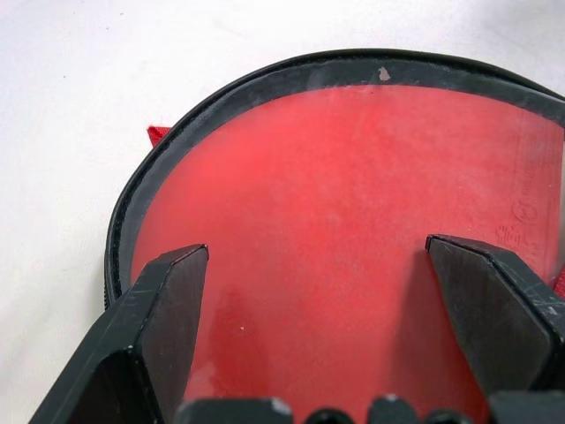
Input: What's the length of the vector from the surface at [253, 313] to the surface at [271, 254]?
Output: approx. 1.9 centimetres
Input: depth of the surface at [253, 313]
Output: approx. 10.4 centimetres
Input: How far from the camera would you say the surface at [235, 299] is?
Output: approx. 10.7 centimetres
